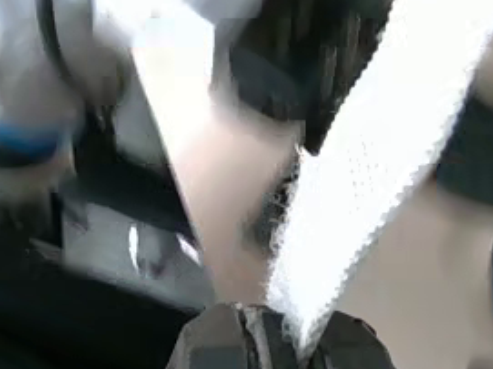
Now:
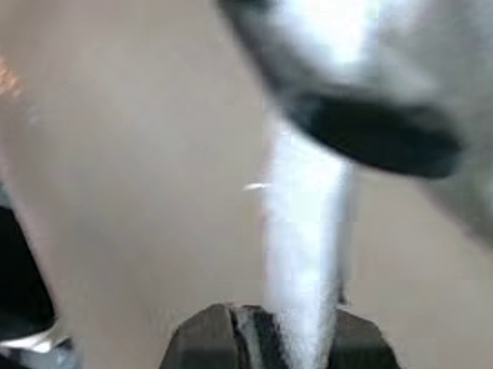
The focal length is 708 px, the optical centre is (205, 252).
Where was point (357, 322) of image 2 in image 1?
on the gripper
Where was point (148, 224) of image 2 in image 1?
out of view
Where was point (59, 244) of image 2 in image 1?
out of view
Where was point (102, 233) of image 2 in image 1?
out of view
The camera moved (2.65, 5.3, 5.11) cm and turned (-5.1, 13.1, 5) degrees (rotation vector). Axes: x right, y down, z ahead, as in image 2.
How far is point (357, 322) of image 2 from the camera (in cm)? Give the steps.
Match in image 1: it moves with the camera, so can't triangulate
Depth ≈ 7.5 cm
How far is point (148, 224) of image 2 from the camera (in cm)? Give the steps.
Match in image 1: out of view, so can't triangulate
Depth ≈ 19.8 cm
